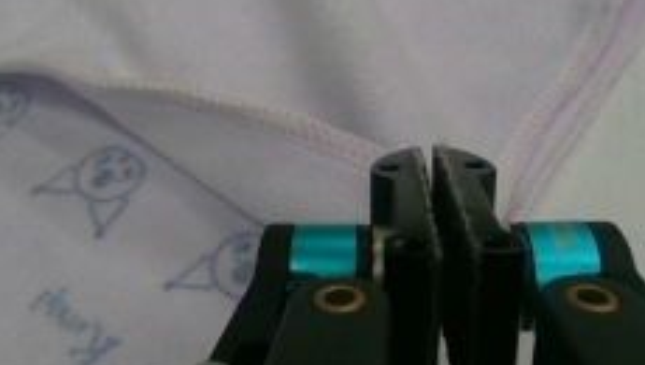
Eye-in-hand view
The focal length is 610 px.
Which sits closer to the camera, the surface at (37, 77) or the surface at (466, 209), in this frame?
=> the surface at (466, 209)
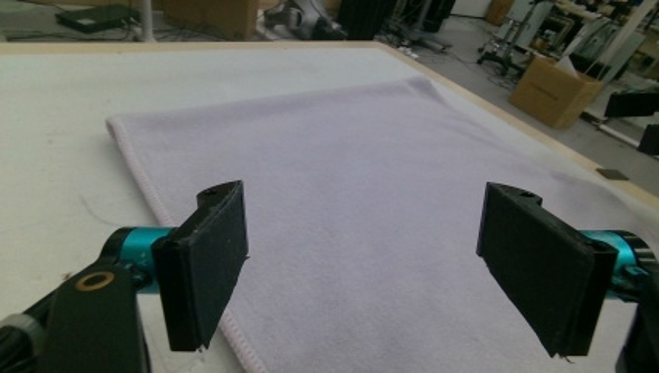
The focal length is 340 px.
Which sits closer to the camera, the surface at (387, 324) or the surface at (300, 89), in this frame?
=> the surface at (387, 324)
